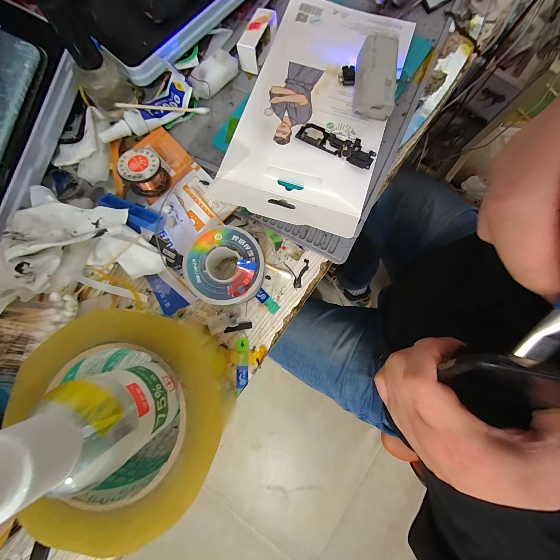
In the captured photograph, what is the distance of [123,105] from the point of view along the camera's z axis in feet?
0.65

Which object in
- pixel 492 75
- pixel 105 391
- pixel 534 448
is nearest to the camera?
pixel 105 391

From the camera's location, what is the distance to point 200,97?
0.717 feet

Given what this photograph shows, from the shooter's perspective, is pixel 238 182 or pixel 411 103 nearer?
pixel 238 182

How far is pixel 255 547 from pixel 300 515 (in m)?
0.17

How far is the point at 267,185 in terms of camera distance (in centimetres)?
19.9

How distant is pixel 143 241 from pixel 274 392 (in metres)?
0.83

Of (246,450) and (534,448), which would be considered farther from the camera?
(246,450)

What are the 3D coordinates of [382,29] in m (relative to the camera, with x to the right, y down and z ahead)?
(0.095, -0.234, 0.229)

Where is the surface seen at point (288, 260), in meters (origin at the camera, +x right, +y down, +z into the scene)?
(0.007, -0.016, 0.202)

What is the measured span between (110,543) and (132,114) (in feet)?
0.91

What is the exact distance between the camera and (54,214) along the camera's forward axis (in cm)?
17.4

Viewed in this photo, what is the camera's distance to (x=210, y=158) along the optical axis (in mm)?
212

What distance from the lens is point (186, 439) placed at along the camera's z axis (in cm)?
13.4

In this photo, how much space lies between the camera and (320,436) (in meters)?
0.88

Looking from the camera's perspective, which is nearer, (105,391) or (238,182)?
(105,391)

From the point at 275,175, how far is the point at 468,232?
15.87 inches

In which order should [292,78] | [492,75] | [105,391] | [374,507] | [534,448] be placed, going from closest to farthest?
[105,391], [534,448], [292,78], [492,75], [374,507]

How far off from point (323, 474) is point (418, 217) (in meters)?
0.89

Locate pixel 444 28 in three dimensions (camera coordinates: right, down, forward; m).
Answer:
(0.163, -0.251, 0.244)

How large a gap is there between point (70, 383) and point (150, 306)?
0.10 meters

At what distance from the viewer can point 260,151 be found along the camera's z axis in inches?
8.02

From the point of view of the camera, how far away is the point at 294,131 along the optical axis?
0.682 ft
